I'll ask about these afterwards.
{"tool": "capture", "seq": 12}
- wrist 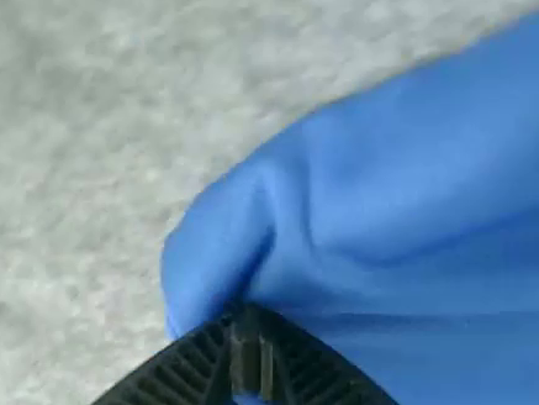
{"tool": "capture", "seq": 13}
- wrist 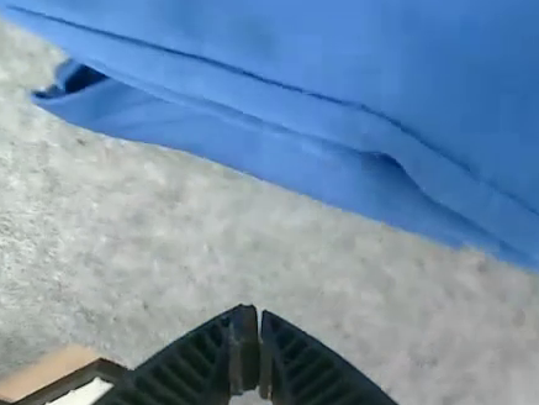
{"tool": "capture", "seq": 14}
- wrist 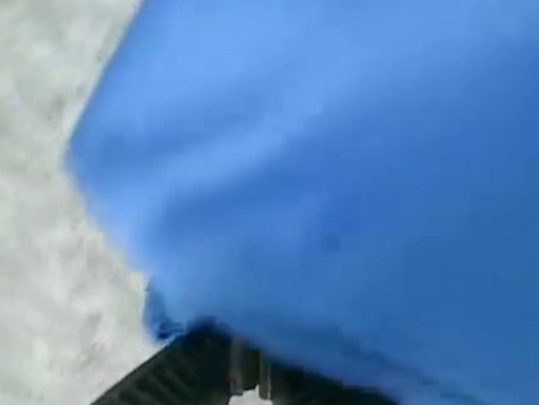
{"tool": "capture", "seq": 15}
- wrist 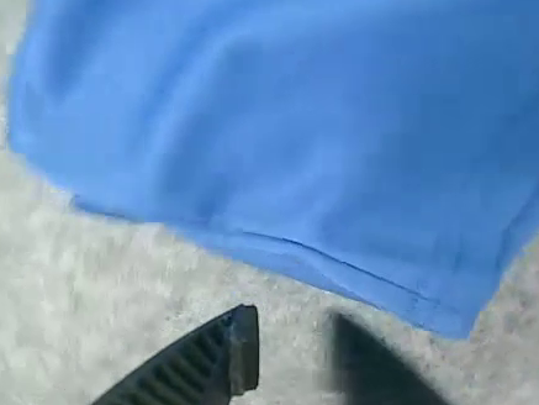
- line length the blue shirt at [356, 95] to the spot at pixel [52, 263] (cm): 12.9
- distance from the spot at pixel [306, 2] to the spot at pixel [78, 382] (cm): 17.6
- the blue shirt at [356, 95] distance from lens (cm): 17.9
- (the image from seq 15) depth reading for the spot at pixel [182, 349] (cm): 11.3
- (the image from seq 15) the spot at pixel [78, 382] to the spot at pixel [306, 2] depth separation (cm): 6.4
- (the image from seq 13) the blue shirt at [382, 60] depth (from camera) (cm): 15.0
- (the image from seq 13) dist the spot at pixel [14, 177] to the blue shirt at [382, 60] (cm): 12.1
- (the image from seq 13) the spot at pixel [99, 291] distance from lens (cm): 20.5
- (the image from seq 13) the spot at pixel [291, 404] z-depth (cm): 9.7
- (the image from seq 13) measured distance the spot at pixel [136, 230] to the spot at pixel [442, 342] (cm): 11.5
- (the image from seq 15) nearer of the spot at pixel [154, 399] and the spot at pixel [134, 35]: spot at pixel [154, 399]
